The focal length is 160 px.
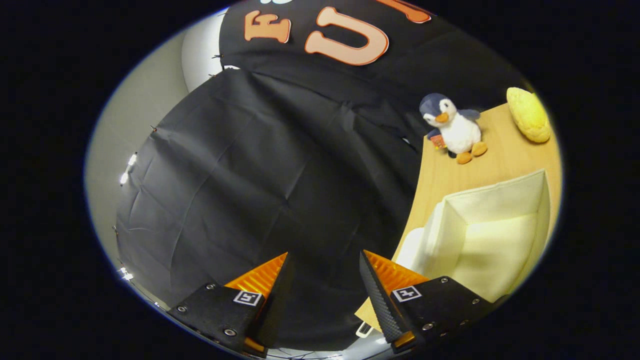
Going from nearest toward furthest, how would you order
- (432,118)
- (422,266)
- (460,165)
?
(422,266) → (432,118) → (460,165)

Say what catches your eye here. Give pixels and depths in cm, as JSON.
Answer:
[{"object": "bench", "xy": [450, 175], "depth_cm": 38.3}]

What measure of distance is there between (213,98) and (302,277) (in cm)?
117.7

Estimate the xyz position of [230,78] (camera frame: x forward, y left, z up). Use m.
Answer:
(0.629, 0.557, 0.722)

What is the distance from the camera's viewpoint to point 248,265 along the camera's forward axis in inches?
23.30

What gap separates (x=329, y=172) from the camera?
0.776m

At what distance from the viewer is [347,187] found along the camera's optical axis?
2.619ft

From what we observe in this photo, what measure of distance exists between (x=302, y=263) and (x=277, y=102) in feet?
3.011

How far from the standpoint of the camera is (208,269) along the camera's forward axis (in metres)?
0.531

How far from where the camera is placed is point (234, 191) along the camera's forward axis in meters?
0.635

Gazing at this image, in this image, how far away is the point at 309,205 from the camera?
726mm

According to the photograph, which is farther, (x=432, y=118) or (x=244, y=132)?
(x=244, y=132)

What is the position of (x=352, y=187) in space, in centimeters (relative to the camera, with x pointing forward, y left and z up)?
(80.8, -13.6, -0.8)

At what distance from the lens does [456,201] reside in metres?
0.196

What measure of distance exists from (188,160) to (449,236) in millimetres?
961

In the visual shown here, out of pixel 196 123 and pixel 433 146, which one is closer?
pixel 433 146

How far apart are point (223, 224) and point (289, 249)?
12.42 inches

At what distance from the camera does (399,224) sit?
2.836ft
